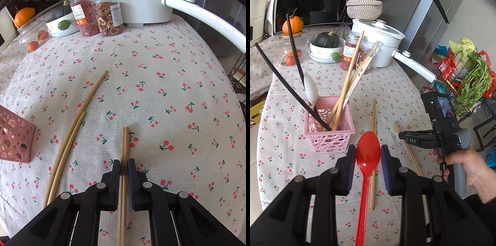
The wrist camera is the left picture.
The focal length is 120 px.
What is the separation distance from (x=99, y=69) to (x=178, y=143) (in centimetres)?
16.6

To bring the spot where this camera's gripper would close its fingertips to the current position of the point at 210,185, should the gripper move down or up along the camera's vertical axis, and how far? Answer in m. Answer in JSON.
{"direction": "down", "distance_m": 0.028}

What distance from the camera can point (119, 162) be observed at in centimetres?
11.3

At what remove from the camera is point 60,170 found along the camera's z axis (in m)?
0.126

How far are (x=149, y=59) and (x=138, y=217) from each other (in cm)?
23.3

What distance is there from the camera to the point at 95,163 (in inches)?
5.07

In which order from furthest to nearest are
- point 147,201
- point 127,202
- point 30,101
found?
point 30,101
point 127,202
point 147,201

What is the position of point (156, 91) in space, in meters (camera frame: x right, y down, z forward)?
(0.046, -0.044, 0.153)

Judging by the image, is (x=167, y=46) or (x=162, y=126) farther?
(x=167, y=46)

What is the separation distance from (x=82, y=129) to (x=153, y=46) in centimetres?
20.0

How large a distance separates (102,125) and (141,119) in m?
0.049

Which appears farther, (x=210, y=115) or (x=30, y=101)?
(x=30, y=101)

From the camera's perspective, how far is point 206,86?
0.488 ft

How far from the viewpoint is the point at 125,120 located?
0.144 meters

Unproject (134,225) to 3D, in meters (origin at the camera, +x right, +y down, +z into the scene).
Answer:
(0.013, 0.119, 0.096)

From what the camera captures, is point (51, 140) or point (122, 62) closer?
point (51, 140)

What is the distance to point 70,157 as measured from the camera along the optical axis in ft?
0.439

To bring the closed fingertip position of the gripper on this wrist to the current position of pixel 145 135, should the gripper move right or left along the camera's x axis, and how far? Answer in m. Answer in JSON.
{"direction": "right", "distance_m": 0.023}

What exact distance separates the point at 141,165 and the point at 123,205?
52 mm

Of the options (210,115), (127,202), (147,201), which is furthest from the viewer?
(210,115)

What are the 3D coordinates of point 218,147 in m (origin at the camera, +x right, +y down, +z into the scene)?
(0.128, 0.030, 0.115)

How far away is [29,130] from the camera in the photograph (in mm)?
143

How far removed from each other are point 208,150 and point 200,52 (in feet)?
0.687

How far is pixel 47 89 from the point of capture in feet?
0.594

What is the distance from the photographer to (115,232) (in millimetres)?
94

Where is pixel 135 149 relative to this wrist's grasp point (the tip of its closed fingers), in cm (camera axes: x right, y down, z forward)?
(1.1, -1.7, 0.4)

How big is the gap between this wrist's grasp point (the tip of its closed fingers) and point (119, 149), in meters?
0.020
